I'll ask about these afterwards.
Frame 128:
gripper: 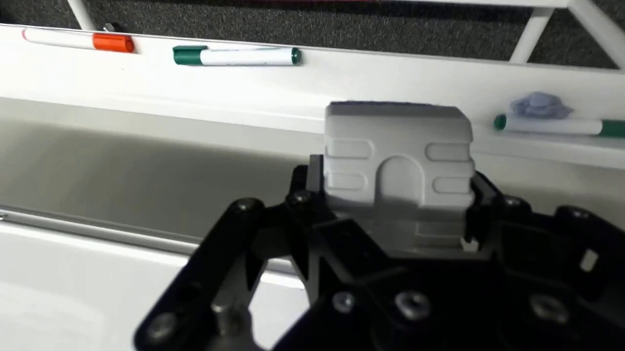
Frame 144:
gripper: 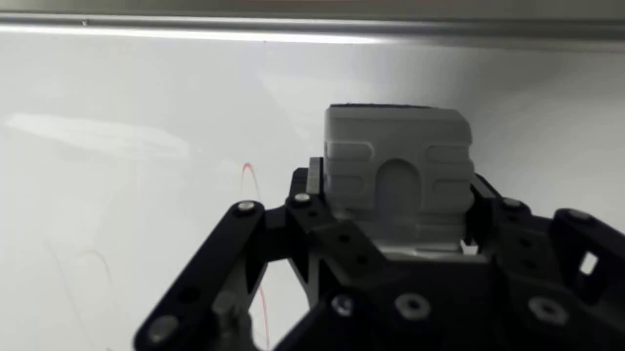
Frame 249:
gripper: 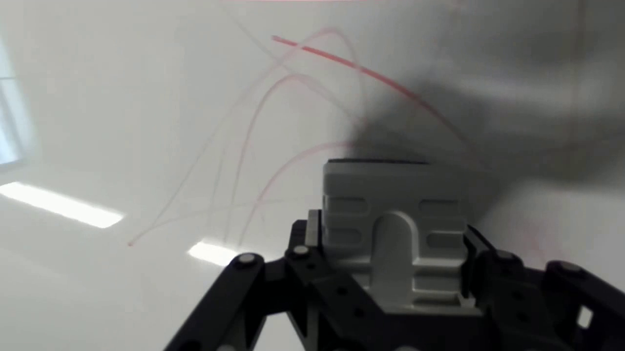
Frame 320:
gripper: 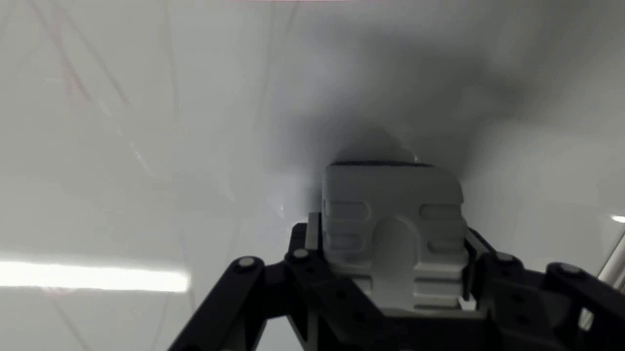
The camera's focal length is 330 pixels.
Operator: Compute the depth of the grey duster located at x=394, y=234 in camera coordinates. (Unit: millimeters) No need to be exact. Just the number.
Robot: 129
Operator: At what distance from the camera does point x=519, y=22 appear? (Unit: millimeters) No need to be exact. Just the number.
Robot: 148
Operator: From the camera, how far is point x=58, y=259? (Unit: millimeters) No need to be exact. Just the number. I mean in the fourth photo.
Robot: 189
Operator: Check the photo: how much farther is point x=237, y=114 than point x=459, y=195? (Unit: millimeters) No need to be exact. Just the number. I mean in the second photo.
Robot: 126
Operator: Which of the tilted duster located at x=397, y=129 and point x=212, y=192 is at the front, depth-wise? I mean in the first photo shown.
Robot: tilted duster located at x=397, y=129
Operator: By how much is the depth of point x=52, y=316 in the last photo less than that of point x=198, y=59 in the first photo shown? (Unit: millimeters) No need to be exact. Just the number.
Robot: 168
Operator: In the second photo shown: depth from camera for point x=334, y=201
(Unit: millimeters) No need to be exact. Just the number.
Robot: 138
